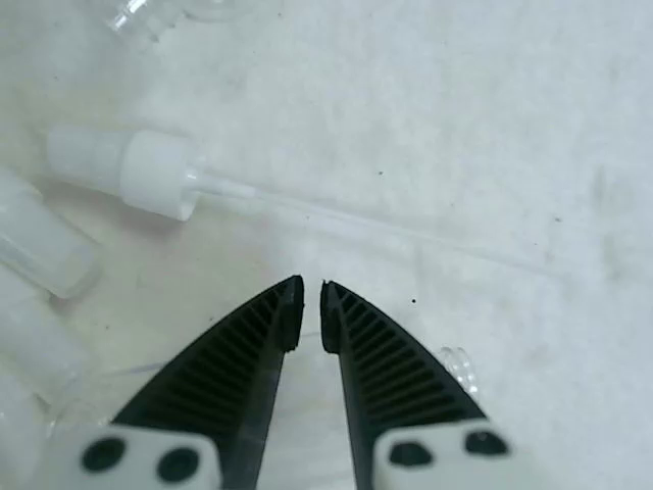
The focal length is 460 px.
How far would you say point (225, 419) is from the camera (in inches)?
3.44

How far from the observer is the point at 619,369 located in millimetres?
186

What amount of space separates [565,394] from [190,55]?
194 mm

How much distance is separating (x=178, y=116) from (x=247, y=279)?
64 millimetres

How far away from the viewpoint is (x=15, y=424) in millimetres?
156

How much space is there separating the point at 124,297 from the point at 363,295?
88mm

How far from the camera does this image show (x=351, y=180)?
0.573 ft

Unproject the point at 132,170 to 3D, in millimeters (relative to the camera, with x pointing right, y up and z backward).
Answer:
(-66, 24, -150)

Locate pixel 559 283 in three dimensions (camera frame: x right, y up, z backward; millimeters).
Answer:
(89, -15, -183)

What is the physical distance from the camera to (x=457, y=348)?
18.0 cm

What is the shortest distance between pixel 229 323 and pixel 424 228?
0.09m

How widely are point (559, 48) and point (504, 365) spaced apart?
5.00 inches

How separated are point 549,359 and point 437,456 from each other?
0.13 meters

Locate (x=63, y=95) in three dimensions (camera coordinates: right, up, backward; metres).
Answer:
(-0.096, 0.053, -0.164)

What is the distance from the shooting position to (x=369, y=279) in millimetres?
176

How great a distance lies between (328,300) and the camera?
5.18 inches

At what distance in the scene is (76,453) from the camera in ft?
0.24

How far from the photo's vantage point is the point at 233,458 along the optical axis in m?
0.08
